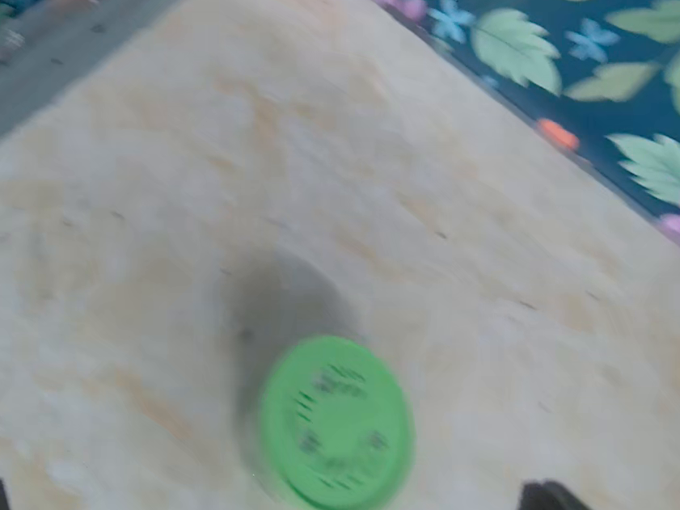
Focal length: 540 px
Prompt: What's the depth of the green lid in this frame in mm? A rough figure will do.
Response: About 228 millimetres

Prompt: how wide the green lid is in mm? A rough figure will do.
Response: About 68 millimetres

